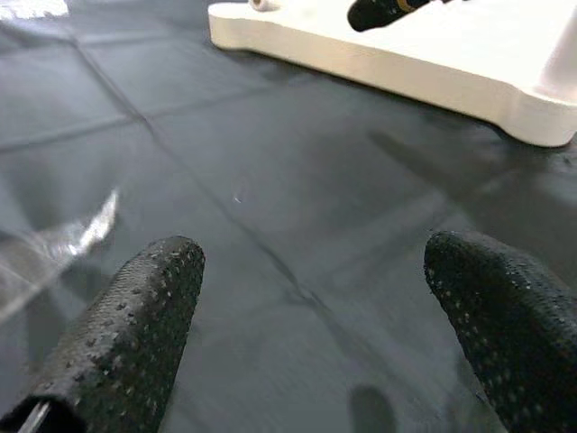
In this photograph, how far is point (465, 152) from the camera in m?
0.27

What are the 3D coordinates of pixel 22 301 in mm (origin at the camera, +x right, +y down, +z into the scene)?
(-116, 37, 157)

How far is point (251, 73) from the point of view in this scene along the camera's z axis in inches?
14.18

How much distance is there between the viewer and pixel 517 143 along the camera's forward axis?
0.28 metres

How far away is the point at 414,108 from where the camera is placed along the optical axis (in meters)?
0.32

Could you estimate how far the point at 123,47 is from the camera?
0.39 meters

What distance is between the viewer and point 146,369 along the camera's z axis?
65 mm

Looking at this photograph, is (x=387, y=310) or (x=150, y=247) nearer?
(x=150, y=247)

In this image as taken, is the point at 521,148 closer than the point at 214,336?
No

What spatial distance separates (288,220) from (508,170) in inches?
6.50

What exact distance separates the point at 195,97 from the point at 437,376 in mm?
273

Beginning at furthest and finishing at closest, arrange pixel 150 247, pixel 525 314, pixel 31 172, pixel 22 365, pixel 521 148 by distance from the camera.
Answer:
pixel 521 148 → pixel 31 172 → pixel 22 365 → pixel 150 247 → pixel 525 314

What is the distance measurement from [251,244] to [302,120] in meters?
0.14

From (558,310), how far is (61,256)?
0.19 m

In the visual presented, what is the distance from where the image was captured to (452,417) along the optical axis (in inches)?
5.32

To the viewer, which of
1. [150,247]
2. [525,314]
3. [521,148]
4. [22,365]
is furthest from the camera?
[521,148]

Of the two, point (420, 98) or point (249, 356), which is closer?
point (249, 356)

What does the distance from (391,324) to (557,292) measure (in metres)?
0.10

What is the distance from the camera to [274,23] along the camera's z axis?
371 millimetres

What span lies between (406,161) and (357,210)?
0.07 meters

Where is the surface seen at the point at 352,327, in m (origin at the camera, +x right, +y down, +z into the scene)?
(0.027, 0.048, 0.157)

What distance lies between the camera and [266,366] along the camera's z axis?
0.468 ft

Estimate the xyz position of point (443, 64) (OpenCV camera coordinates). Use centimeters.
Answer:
(12.7, -12.5, 29.8)
